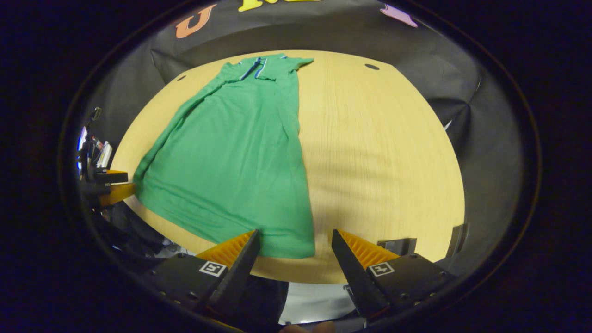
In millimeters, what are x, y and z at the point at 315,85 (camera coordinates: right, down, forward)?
(46, -225, 255)

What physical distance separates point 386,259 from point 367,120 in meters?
0.230

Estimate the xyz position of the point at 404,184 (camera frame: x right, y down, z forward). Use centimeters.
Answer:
(15.4, 0.6, 16.9)

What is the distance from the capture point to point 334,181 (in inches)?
7.08

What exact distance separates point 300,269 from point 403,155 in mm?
227

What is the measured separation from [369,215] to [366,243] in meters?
0.063

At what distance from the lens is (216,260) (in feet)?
0.267

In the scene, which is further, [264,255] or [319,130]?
[319,130]

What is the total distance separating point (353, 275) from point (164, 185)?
268 mm

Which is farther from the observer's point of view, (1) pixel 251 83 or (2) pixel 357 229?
(1) pixel 251 83

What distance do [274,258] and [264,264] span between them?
0.015m

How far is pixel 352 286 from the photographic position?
0.073m

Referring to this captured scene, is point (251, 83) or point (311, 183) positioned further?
point (251, 83)

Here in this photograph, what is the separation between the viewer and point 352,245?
0.108 meters

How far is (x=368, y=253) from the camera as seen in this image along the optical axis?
0.091 m

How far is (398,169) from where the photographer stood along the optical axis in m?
0.178

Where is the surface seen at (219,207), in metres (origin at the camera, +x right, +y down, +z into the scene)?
(-0.087, 0.035, 0.163)

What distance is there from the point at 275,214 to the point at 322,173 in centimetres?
7.9

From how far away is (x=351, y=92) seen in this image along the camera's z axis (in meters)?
0.242

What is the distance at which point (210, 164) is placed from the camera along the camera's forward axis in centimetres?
18.7

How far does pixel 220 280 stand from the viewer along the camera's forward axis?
0.186ft
